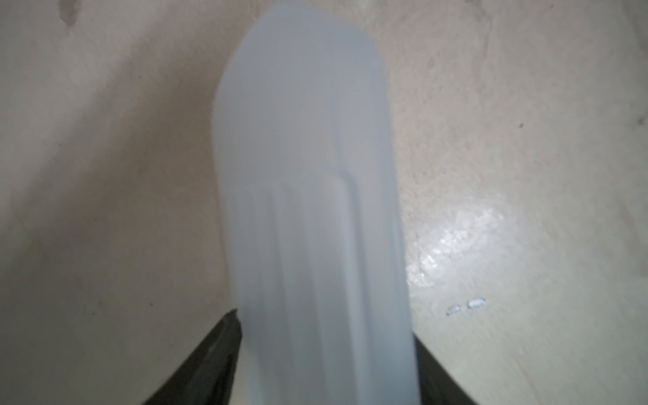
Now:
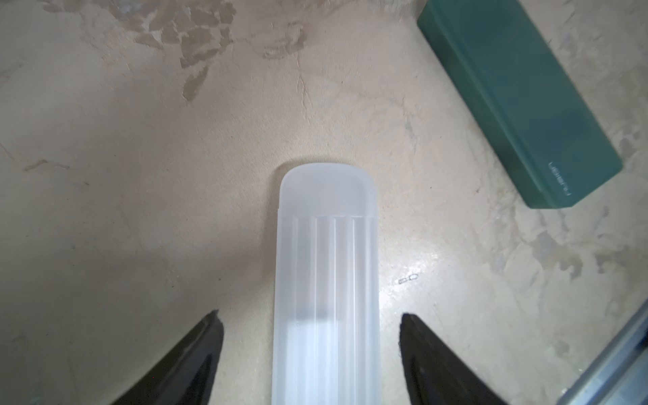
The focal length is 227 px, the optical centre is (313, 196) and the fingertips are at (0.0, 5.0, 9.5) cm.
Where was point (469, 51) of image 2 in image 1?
out of view
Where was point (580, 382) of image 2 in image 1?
out of view
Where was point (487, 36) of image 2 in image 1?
out of view
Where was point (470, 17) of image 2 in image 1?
out of view
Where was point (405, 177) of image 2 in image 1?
[463, 109]
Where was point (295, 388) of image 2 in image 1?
out of view
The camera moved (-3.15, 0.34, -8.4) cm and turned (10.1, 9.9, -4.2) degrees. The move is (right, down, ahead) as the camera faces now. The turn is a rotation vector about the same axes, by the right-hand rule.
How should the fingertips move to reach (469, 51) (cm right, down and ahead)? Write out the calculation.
In image 1: out of view, so can't triangulate
Depth ≈ 18.9 cm
Right of the camera ≈ 13.1 cm
Down from the camera ≈ -11.4 cm
Offset = (right, down, depth) - fingertips = (13.1, -11.4, 18.9) - (0.0, 5.0, 9.5) = (13.1, -16.4, 9.4) cm
Between the fingers? no
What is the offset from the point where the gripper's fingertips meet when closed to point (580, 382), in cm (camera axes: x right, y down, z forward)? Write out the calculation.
In image 1: out of view, so can't triangulate
Depth ≈ 18.0 cm
Right of the camera ≈ 21.2 cm
Down from the camera ≈ 13.8 cm
Offset = (right, down, depth) - fingertips = (21.2, 13.8, 18.0) - (0.0, 5.0, 9.5) = (21.2, 8.8, 8.5) cm
Between the fingers? no
